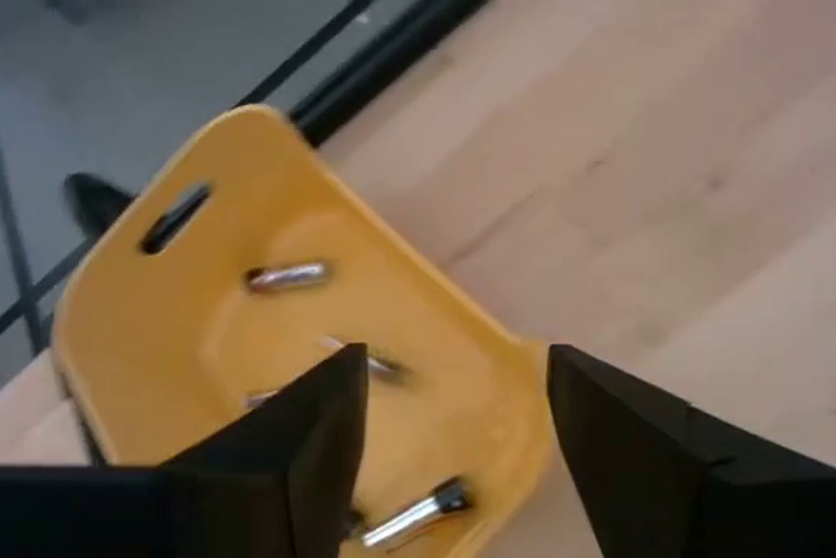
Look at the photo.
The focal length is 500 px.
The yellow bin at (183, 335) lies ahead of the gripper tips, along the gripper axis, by 5.6 inches.
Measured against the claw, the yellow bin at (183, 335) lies left.
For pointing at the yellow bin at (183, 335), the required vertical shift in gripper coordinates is down.
